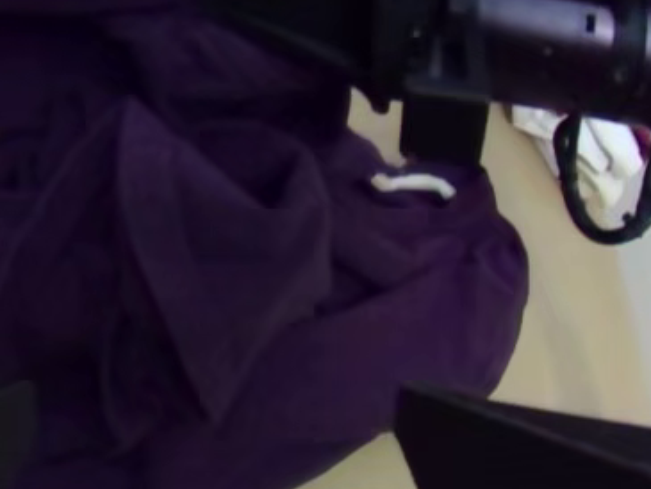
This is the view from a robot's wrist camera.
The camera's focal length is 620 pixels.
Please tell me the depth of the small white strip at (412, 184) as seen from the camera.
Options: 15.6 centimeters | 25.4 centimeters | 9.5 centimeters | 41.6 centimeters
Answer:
41.6 centimeters
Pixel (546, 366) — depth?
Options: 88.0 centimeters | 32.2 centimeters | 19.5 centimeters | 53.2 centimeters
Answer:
53.2 centimeters
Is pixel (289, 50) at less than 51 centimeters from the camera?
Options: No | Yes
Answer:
Yes
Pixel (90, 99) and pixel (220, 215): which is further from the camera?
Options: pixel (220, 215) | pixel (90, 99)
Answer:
pixel (90, 99)
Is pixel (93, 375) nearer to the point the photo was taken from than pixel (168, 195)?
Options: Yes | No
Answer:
No
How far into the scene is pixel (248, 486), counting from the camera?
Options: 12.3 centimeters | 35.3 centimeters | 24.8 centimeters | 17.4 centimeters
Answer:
24.8 centimeters
